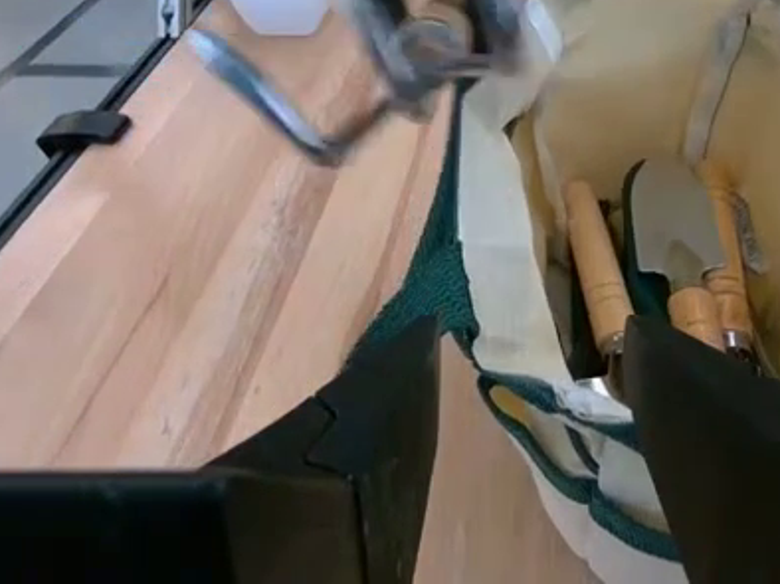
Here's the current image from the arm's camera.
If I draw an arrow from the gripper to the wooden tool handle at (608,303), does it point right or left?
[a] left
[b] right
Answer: [b] right
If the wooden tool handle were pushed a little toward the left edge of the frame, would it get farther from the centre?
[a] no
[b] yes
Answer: [a] no
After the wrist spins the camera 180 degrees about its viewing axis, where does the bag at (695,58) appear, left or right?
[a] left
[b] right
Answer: [a] left
